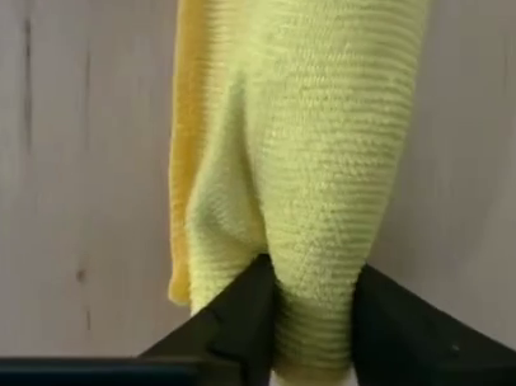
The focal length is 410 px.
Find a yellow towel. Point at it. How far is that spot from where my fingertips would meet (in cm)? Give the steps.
Where the fingertips would meet: at (316, 279), depth: about 11.0 cm
Yellow towel: at (298, 46), depth: about 8.8 cm
Forward = object depth - fingertip depth = 8.8 - 11.0 = -2.2 cm
Right of the fingertips: about -0.6 cm
Down from the fingertips: about -5.3 cm
Straight-line distance = sqrt(forward^2 + right^2 + down^2) = sqrt((-2.2)^2 + (-0.6)^2 + (-5.3)^2) = 5.8 cm
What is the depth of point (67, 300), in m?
0.088
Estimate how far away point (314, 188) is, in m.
0.087
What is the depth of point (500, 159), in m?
0.102
